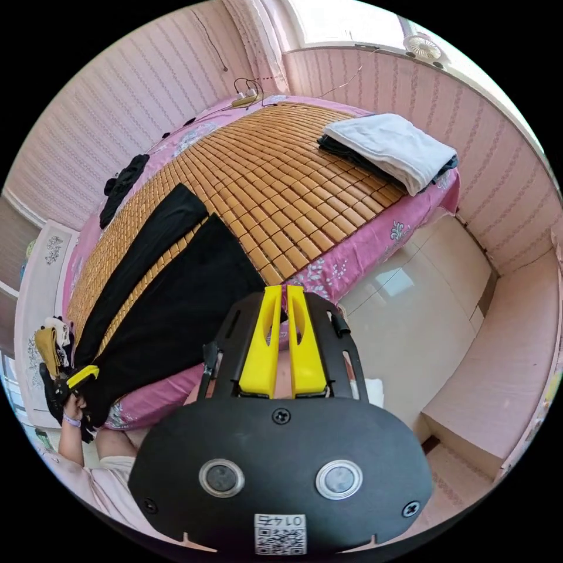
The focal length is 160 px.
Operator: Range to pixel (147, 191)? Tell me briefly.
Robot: 46.6 cm.
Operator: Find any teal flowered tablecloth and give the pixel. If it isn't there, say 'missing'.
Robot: missing
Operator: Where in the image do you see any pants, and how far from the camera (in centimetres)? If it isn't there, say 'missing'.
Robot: (176, 294), 26.7 cm
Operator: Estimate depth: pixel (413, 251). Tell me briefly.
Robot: Roughly 69.1 cm.
